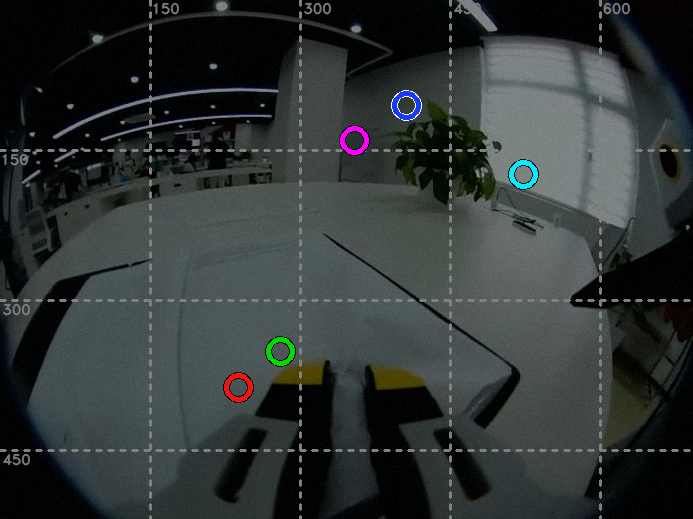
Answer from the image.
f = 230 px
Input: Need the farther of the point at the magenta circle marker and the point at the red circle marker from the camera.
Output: point at the magenta circle marker
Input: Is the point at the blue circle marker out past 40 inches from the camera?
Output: yes
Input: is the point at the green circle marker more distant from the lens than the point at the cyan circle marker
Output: no
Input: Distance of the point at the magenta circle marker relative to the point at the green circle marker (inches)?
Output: 143.6
